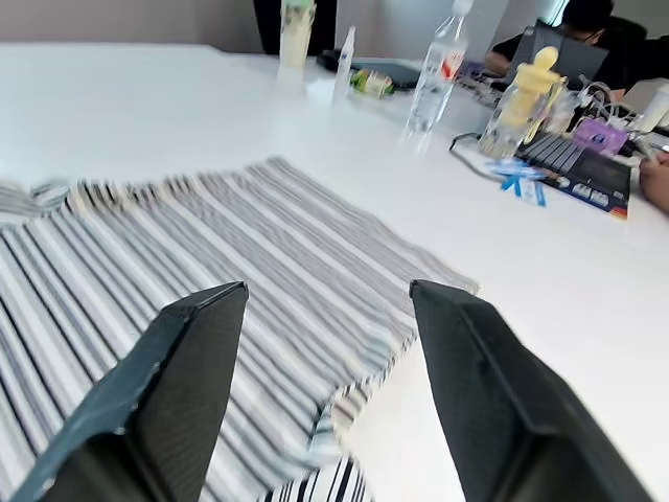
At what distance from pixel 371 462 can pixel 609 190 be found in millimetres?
801

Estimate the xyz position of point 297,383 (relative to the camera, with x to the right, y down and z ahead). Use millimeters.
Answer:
(-25, 77, 214)

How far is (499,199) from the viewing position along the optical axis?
530 mm

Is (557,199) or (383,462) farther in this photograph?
(557,199)

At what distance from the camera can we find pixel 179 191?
346 millimetres

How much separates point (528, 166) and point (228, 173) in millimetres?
614

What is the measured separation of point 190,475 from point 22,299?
0.24 m

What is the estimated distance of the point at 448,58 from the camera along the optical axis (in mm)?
619

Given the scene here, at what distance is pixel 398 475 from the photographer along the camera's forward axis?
0.18 meters

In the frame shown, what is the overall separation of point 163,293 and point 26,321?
0.08m

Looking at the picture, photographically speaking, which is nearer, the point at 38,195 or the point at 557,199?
the point at 38,195

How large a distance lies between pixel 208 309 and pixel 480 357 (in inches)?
2.40

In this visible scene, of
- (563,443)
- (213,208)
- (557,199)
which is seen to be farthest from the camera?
(557,199)

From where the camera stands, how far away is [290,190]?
40.1cm

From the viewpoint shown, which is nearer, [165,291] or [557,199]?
[165,291]

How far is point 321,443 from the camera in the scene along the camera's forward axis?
0.19m

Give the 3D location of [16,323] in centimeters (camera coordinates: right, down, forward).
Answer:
(-20.6, 3.5, 20.3)

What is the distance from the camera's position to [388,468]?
0.613 feet

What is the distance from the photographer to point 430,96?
2.199ft

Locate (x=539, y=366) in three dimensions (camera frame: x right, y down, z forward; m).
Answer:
(0.038, 0.018, 0.059)

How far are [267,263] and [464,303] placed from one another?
0.788 feet

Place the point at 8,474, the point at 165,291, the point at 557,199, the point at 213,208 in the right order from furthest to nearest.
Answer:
the point at 557,199 → the point at 213,208 → the point at 165,291 → the point at 8,474

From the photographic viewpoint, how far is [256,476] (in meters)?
0.17
